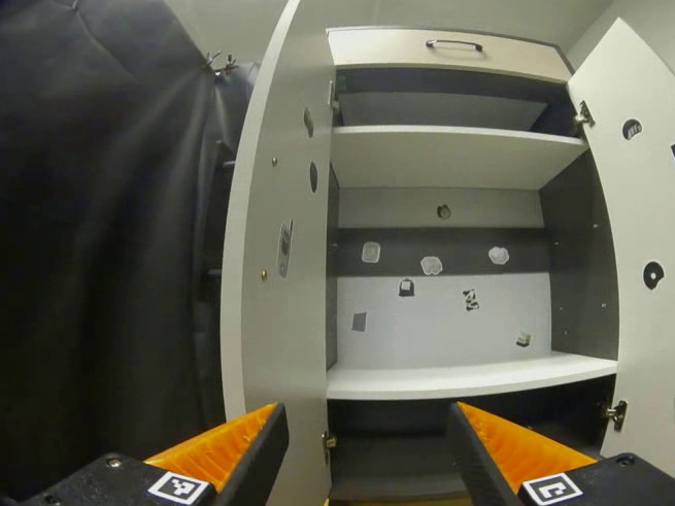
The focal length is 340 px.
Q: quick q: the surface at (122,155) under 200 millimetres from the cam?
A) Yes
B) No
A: B
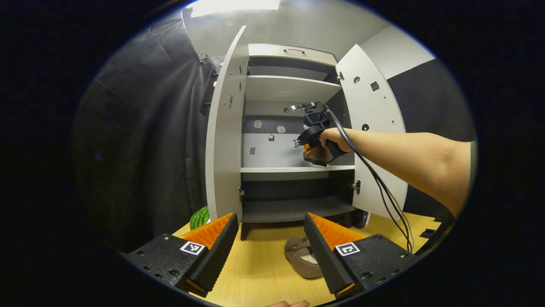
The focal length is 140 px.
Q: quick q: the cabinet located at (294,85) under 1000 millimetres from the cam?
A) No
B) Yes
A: B
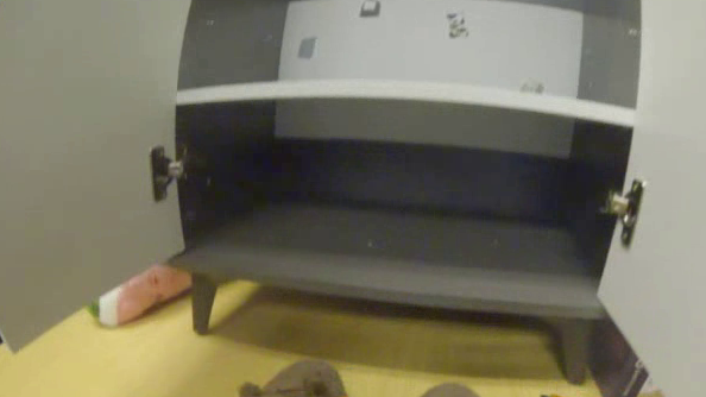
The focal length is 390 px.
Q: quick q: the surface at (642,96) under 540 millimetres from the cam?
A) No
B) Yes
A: B
